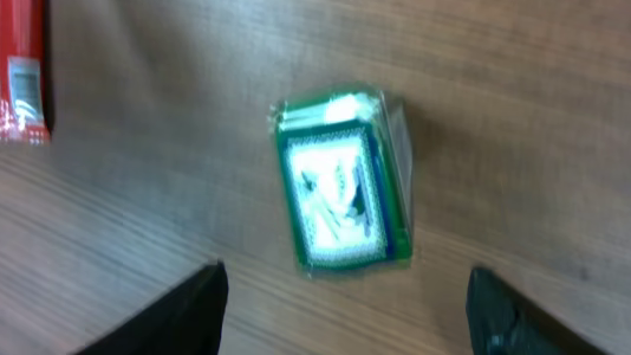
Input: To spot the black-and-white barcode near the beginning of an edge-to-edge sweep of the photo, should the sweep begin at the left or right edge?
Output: left
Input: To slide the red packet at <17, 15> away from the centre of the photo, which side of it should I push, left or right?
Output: right
